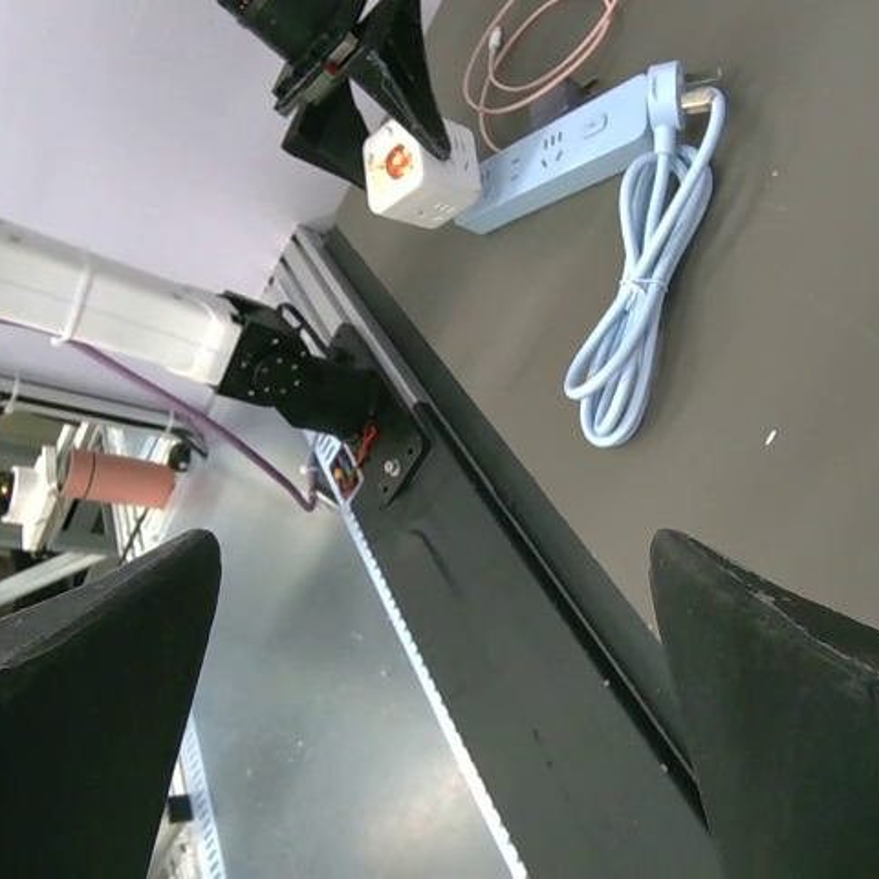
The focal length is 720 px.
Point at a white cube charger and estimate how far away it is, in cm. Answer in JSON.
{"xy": [422, 191], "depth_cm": 46.4}
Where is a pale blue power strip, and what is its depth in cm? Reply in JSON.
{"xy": [585, 147], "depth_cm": 45.2}
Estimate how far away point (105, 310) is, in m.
0.464
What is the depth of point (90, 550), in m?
2.605
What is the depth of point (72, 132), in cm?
67.7
